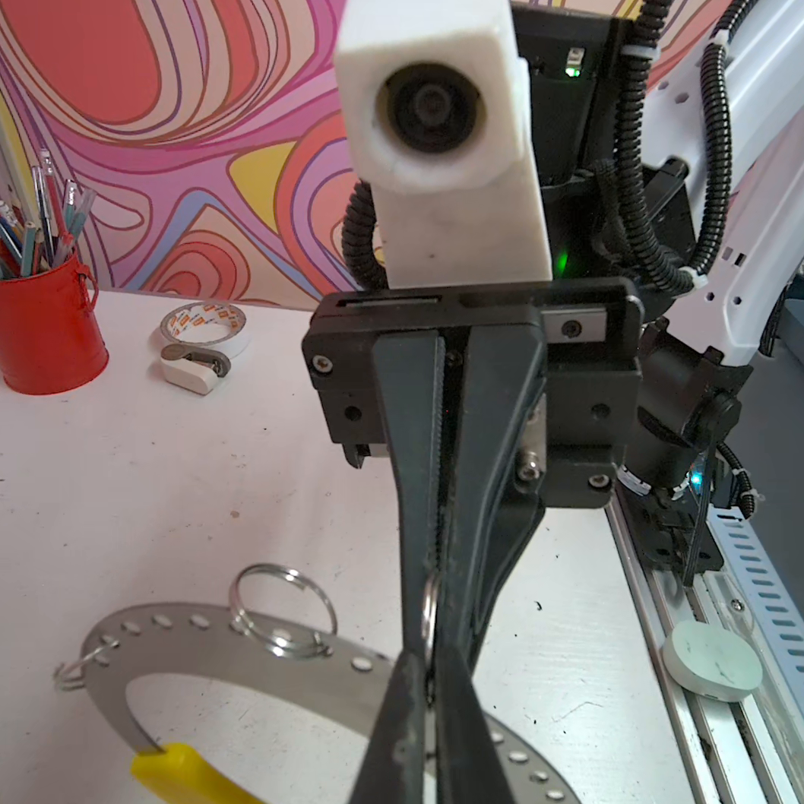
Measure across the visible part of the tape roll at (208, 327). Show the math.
True size ~ 10.1 cm
Edge pixels: (167, 314), (249, 335)
Apparent size = sqrt((249 - 167)**2 + (335 - 314)**2) = 85 px
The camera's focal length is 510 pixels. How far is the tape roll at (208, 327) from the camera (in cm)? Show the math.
Depth = focal length * true size / apparent size = 510 * 10.1 / 85 = 60.6 cm
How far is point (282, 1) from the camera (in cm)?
54.5
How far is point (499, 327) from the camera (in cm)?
13.8
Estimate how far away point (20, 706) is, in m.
0.302
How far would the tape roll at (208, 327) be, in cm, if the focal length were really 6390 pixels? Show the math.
Depth = focal length * true size / apparent size = 6390 * 10.1 / 85 = 759.3 cm
